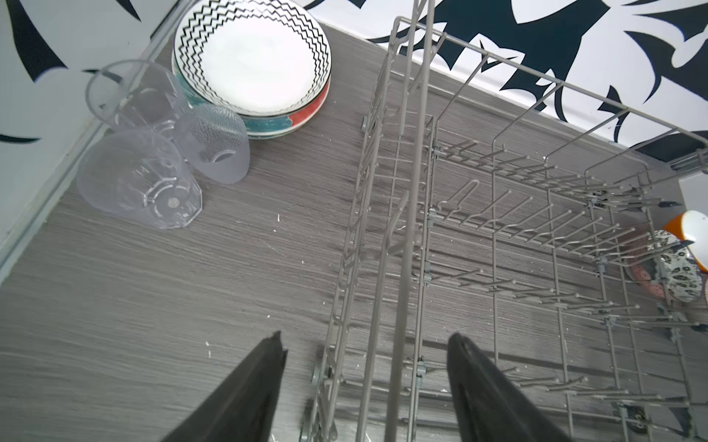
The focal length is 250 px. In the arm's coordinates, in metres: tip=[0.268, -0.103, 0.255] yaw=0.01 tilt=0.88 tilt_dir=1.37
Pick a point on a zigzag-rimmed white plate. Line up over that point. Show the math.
Zigzag-rimmed white plate: at (252, 48)
Spot straight below the gripper: (313, 328)
Gap right in the image ≈ -0.124 m
Gap up in the image ≈ 0.378 m
Image right, in the arm's axes = (cos(yaw), sin(yaw)) = (cos(0.01), sin(0.01)) = (1.000, 0.010)
Image up, in the arm's axes = (-sin(yaw), cos(yaw)) = (-0.010, 1.000)
Move = gap right × image right + gap up × image up = -0.124 × (1.000, 0.010) + 0.378 × (-0.010, 1.000) = (-0.128, 0.377) m
Target = tip + move = (0.268, -0.103) + (-0.128, 0.377) = (0.140, 0.274) m
Length of the move = √((-0.128)² + 0.377²) = 0.398 m
Lined up before the move (within 0.02 m)? 0.398 ≥ 0.02, so no
